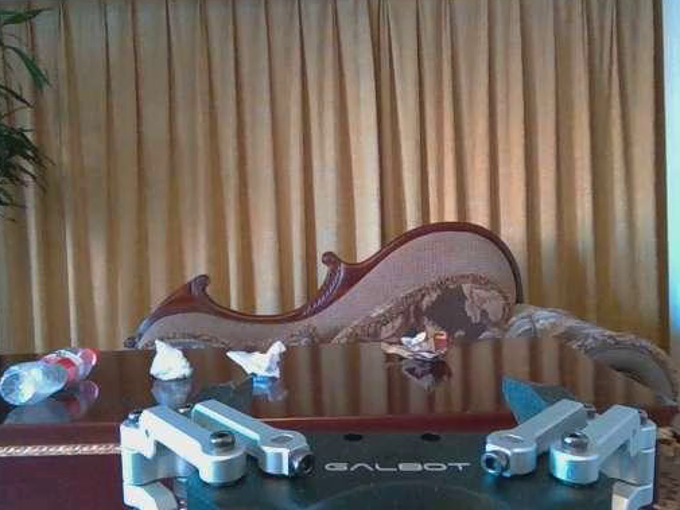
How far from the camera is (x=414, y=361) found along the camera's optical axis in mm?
904

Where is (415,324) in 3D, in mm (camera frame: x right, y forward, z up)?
(284, 1970, -263)

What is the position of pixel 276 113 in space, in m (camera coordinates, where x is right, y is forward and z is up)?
(-0.333, 2.810, 0.748)

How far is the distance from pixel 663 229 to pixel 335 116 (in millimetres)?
1826

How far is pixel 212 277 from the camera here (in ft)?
9.259

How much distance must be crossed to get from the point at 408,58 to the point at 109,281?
1.995 meters

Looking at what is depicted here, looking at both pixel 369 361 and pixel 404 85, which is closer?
pixel 369 361

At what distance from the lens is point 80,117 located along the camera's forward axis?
2838 mm

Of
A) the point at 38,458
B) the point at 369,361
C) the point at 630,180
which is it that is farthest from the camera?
the point at 630,180

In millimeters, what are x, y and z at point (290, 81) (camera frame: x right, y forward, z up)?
(-261, 2800, 916)

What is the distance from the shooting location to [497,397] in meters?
0.700

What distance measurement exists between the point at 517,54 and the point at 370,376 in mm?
2494

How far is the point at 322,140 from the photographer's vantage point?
9.161ft

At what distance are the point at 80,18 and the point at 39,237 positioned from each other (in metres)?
1.187

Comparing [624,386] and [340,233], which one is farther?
[340,233]

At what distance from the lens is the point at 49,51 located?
283.5 cm

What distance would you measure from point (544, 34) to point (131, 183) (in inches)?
92.08

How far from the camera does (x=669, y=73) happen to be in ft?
7.579

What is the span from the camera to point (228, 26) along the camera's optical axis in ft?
9.211

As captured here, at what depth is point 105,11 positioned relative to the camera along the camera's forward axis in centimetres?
282.6

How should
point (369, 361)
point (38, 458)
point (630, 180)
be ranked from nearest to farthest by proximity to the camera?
point (38, 458) → point (369, 361) → point (630, 180)

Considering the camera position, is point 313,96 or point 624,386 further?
point 313,96

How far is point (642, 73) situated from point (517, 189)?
2.953ft
